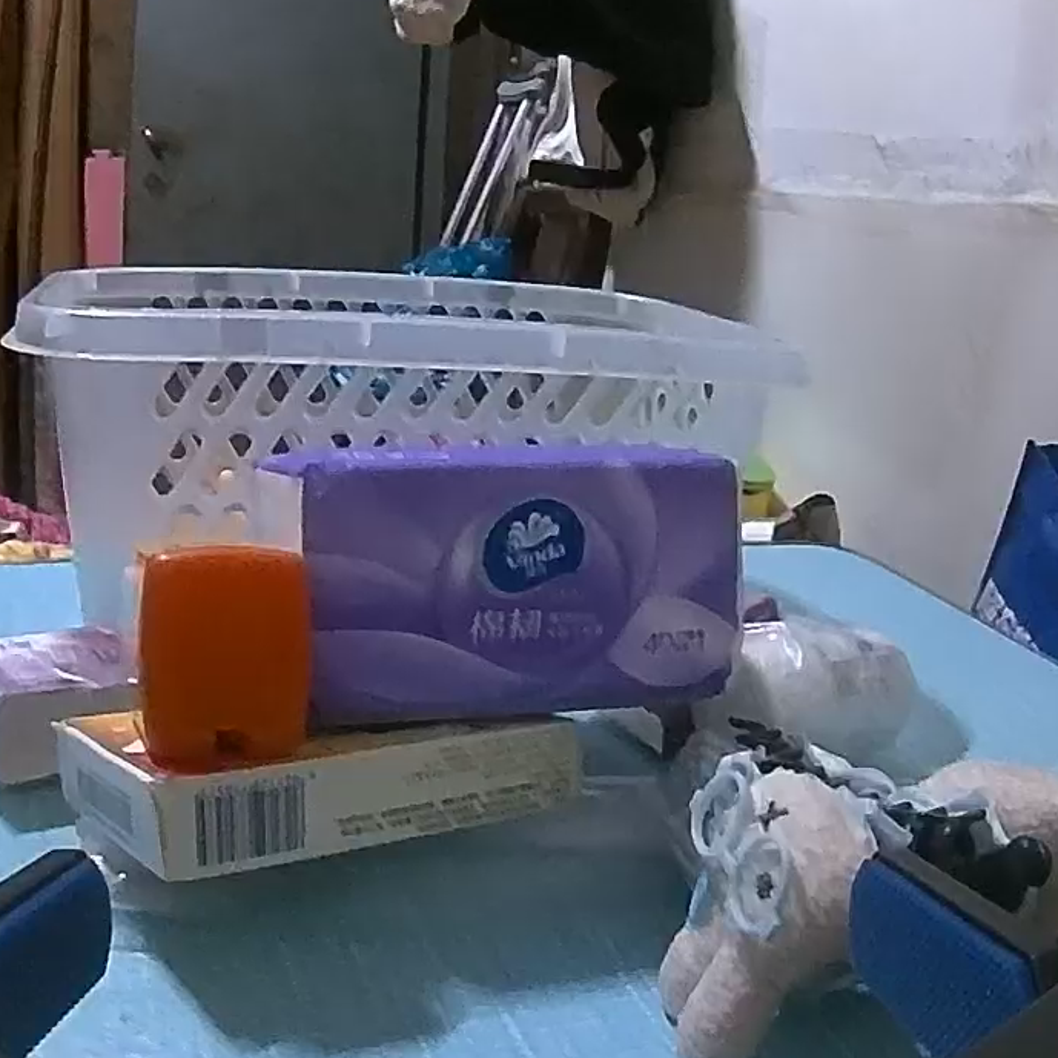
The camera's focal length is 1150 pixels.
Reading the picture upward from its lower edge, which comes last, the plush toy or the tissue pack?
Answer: the tissue pack
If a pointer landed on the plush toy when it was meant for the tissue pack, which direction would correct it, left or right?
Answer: left
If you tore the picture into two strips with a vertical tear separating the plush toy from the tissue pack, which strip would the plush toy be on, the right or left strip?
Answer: right
